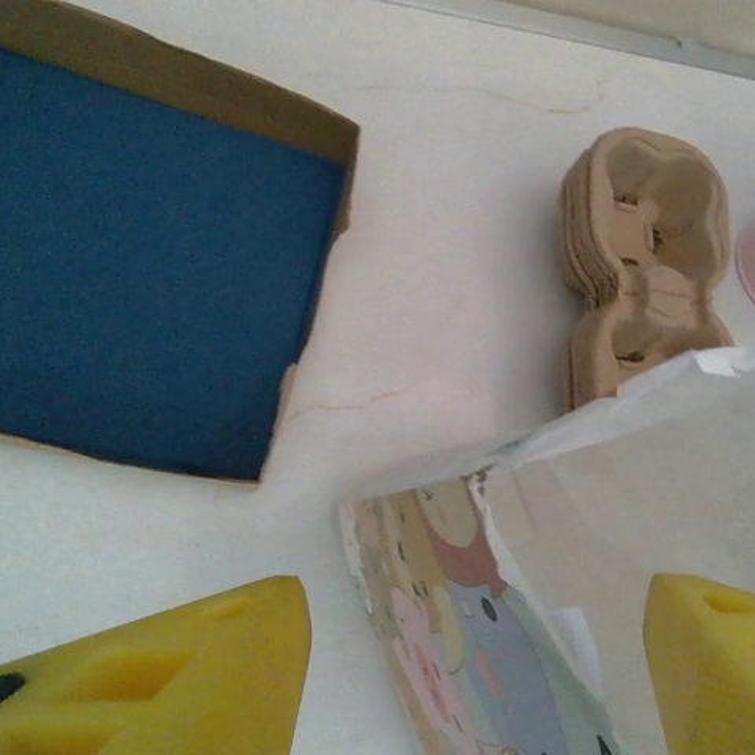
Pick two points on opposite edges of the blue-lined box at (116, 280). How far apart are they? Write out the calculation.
Physical size: about 21.6 cm
Opposite edges: (77, 452), (170, 44)
Size in pixels = sqrt((170 - 77)^2 + (452 - 44)^2) = 418 px
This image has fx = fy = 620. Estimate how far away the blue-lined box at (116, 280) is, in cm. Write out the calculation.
Distance = focal length * physical size / size in pixels = 620 * 21.6 / 418 = 32.0 cm
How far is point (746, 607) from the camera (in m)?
0.078
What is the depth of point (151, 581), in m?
0.317
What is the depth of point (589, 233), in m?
0.370
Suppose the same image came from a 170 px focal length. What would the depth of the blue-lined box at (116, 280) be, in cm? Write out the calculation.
Distance = focal length * physical size / size in pixels = 170 * 21.6 / 418 = 8.8 cm
